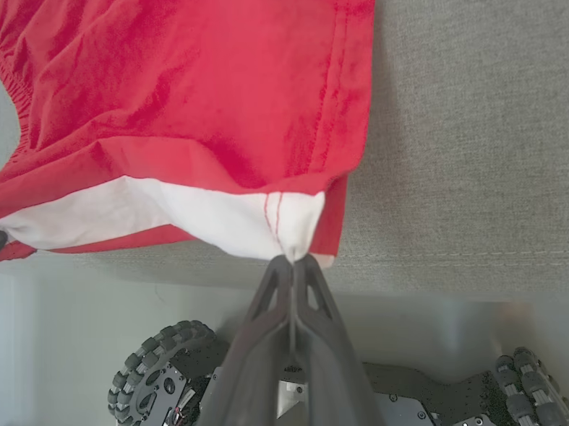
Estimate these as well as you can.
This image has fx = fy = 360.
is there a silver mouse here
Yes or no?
no

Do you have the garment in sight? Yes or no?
yes

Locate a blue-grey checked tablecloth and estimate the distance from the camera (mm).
I'd need a view that shows the blue-grey checked tablecloth, and this one doesn't.

